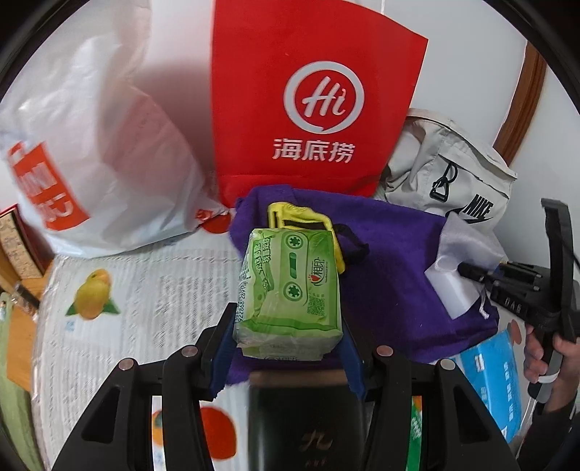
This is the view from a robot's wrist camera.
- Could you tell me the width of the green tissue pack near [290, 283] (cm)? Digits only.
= 4.9
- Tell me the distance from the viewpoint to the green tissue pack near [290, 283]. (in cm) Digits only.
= 10.6
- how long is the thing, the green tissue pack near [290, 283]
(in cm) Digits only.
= 7.2
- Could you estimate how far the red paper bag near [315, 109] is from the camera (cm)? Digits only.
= 19.4
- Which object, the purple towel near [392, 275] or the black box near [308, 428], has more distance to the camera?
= purple towel
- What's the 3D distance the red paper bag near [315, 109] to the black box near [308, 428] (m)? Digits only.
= 0.270
